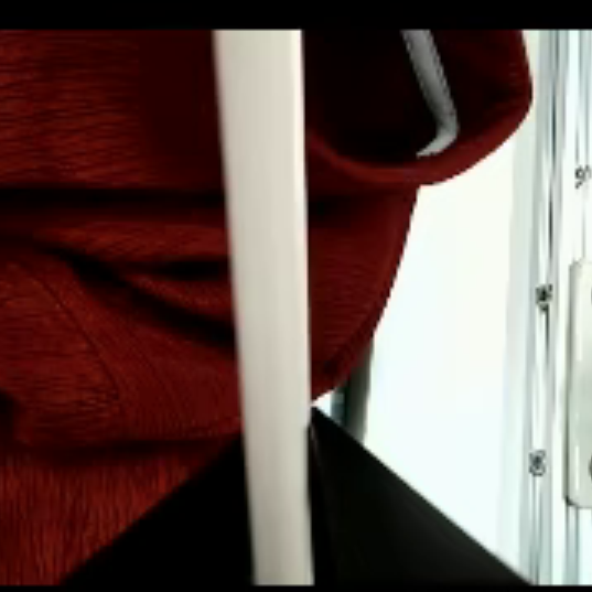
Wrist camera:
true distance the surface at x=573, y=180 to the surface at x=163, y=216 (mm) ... 222
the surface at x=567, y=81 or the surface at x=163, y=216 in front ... surface at x=163, y=216
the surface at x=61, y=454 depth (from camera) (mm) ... 217
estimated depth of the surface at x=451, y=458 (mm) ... 307
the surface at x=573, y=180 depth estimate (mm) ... 357
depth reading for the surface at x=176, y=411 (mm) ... 211
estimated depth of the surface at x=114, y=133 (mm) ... 184
